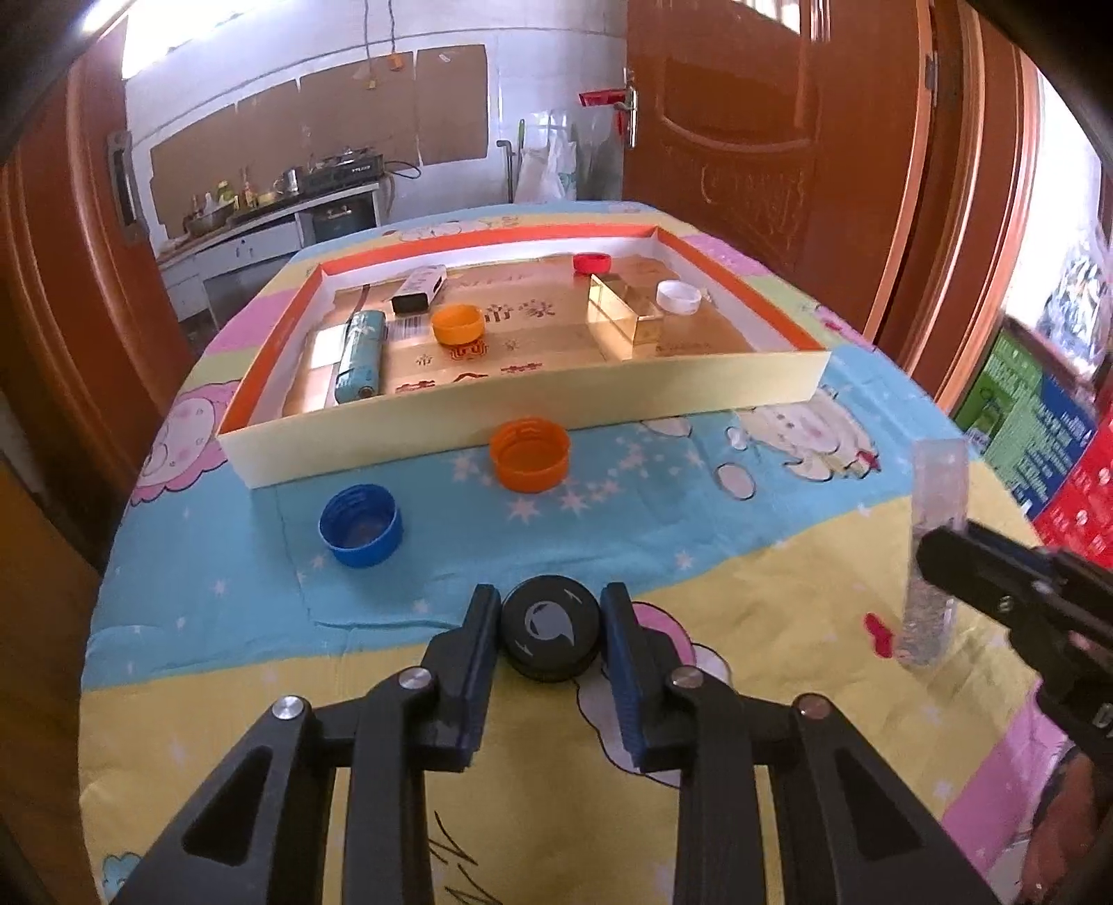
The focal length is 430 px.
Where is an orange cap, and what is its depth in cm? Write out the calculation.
Position in the image: (531, 454)
Edge pixels: (490, 455), (569, 455)
Span in pixels = 569 − 490 = 79 px
Actual span ≈ 3.1 cm
Distance = focal length × actual span / span in pixels = 430 × 3.1 / 79 = 16.9 cm
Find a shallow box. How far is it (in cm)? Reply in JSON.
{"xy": [394, 428], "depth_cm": 16.0}
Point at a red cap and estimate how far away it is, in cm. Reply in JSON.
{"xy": [592, 263], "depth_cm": 29.8}
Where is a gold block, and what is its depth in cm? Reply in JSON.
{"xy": [625, 315], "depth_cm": 23.2}
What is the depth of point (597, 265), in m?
0.299
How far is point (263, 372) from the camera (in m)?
0.186
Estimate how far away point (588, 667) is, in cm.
10.8
